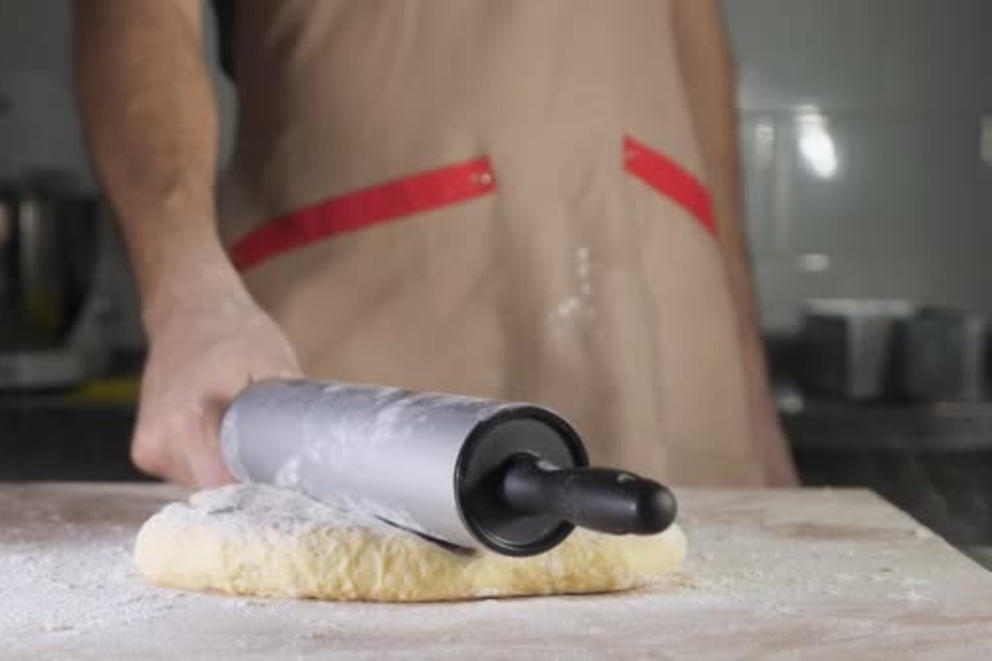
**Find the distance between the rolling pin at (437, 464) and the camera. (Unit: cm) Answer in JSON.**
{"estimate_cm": 112.8}

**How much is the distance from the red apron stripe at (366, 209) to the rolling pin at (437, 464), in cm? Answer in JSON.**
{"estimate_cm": 51.5}

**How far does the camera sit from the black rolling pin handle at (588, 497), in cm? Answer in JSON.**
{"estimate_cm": 105.7}

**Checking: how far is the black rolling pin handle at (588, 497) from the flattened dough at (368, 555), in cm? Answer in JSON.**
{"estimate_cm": 13.9}

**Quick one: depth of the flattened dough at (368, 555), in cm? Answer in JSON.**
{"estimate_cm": 115.3}

